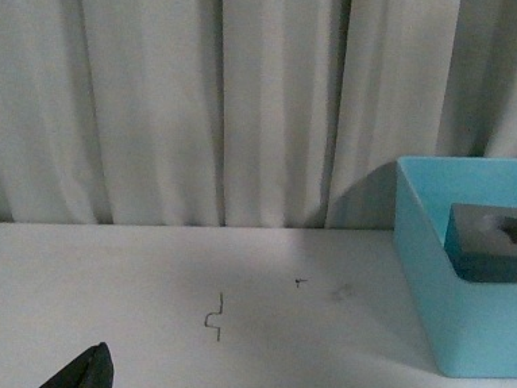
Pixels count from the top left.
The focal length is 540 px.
Looking through the camera, the box at x=477, y=321 is about 16 inches away.
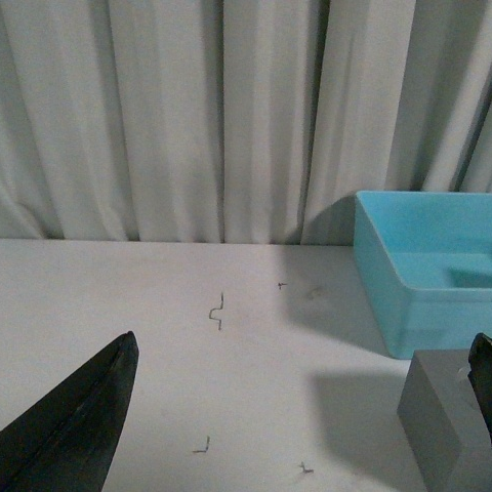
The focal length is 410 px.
Looking through the camera, the gray cube at x=453, y=465 is about 11 inches away.
